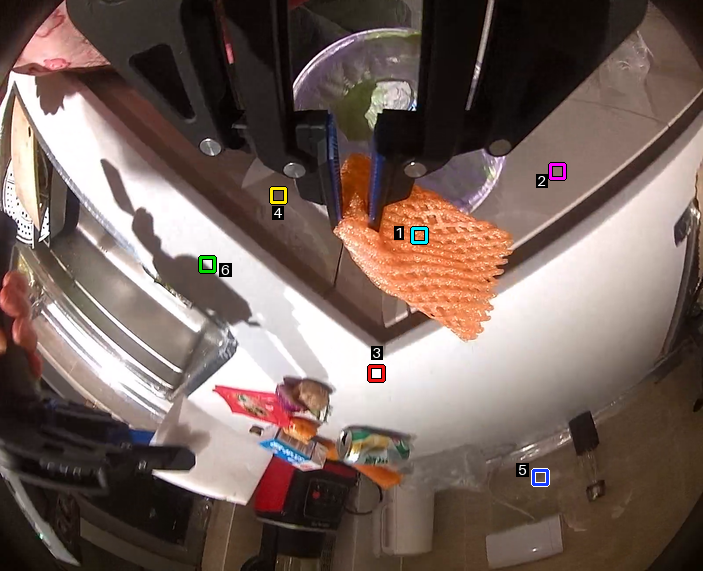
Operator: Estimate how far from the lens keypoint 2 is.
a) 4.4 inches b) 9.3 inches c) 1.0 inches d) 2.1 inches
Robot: b
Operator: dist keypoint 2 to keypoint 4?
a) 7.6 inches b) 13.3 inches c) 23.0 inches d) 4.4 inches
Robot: b
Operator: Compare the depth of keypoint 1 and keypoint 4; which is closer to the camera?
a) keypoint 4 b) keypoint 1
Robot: b
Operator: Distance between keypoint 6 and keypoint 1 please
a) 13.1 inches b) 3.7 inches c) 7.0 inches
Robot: c
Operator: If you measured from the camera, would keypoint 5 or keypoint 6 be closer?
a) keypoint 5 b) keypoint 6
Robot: b
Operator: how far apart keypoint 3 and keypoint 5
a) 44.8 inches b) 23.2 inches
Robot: b
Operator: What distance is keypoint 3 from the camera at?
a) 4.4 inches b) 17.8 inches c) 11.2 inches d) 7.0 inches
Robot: c
